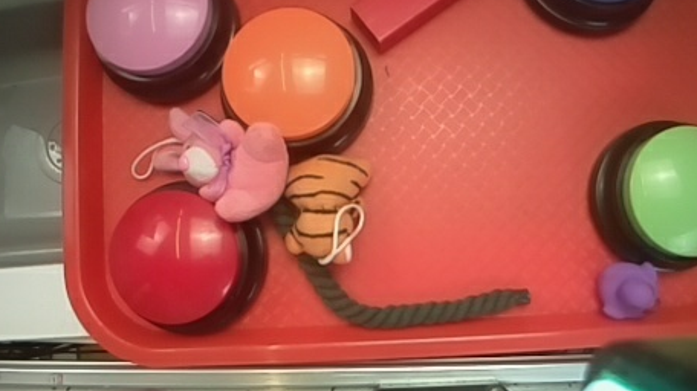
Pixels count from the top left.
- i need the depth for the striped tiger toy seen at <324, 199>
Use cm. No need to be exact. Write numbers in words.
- Twenty-seven centimetres.
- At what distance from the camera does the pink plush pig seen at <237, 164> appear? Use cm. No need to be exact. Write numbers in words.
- Twenty-six centimetres.
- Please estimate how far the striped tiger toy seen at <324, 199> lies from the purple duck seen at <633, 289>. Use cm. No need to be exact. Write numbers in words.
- Eighteen centimetres.
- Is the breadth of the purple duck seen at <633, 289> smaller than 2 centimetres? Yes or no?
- No.
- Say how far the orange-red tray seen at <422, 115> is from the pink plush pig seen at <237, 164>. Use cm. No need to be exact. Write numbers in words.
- Eleven centimetres.
